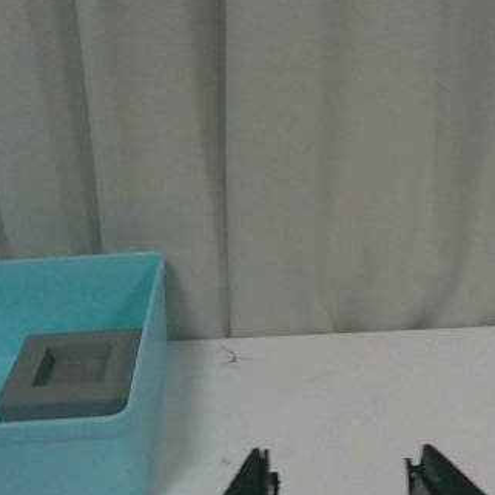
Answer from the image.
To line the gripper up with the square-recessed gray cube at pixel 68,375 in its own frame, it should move 6.0 inches left and 7.3 inches down.
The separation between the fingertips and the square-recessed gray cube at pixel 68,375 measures 14.8 inches.
